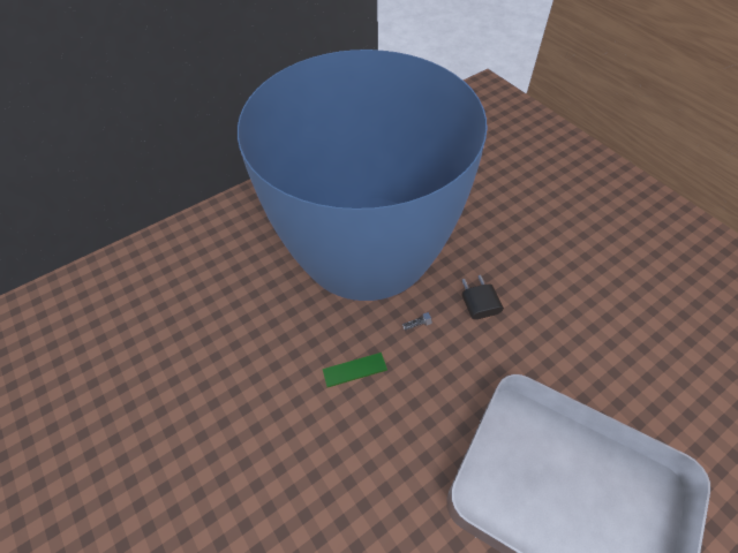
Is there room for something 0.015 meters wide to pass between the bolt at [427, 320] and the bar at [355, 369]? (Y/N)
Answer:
Y
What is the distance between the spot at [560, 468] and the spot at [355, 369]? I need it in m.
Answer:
0.206
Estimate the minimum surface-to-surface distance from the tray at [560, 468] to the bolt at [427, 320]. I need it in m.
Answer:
0.093
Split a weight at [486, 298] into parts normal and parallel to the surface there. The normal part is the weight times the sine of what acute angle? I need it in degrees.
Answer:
90
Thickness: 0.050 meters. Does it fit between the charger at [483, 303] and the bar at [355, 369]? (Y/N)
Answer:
Y
